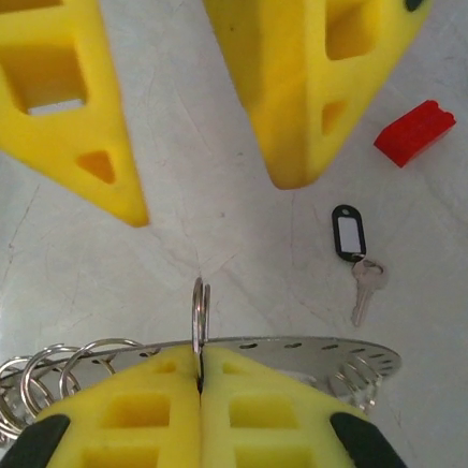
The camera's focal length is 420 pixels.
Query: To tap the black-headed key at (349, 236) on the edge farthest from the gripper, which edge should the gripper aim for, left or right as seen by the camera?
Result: Right
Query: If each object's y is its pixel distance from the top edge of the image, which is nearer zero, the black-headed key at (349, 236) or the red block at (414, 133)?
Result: The red block
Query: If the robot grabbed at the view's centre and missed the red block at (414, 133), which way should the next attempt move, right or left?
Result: Right
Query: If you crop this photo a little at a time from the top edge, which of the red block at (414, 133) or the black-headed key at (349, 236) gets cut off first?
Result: The red block
